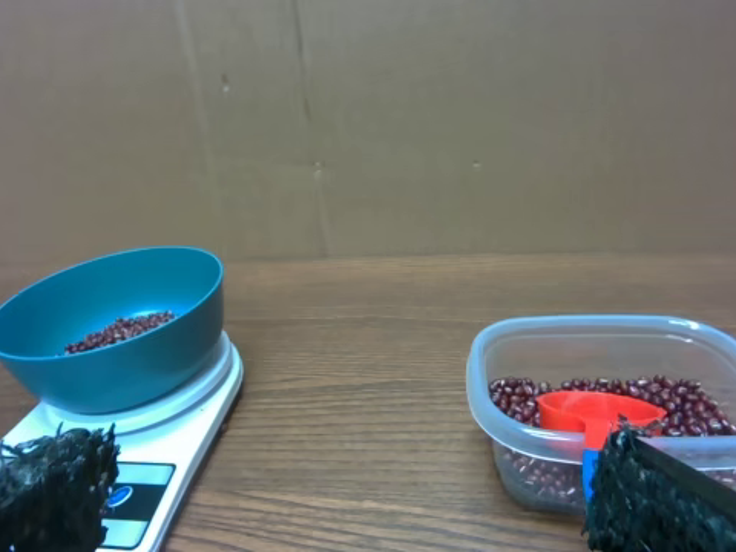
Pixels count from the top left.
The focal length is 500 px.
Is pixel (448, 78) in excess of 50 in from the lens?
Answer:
Nope
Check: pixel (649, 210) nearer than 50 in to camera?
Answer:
Yep
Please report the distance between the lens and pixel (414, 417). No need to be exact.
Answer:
Approx. 14 in
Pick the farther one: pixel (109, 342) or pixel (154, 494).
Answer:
Pixel (109, 342)
